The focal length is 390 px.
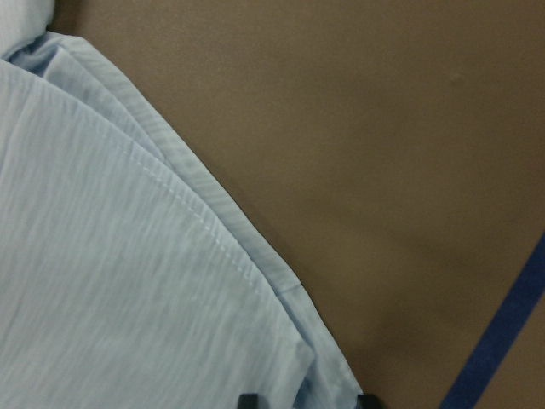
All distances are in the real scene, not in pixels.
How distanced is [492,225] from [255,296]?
0.306 feet

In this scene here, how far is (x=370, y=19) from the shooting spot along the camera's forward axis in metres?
0.157

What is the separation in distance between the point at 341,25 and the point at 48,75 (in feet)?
0.425

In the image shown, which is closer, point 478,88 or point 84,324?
point 478,88

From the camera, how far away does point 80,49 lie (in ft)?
0.578

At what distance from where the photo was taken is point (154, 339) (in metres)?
0.164

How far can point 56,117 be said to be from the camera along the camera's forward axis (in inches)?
6.86

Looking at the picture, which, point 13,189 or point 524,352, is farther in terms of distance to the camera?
point 13,189

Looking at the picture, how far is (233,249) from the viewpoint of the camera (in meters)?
0.159

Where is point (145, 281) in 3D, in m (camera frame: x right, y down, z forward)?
(-0.054, 0.033, 0.166)

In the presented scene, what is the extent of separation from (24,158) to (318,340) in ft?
0.497

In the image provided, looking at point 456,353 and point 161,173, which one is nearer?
point 456,353

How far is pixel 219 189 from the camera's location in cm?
16.4

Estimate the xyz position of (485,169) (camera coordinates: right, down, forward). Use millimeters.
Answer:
(79, -12, 147)

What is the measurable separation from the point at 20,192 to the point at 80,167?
0.032 m

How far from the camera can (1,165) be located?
0.590 feet

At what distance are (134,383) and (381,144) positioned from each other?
0.462 feet

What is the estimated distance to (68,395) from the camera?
0.169 meters

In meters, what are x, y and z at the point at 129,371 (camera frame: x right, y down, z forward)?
(-0.061, 0.071, 0.165)

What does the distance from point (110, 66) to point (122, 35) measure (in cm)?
1.5

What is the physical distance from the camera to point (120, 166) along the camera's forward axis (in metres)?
0.170
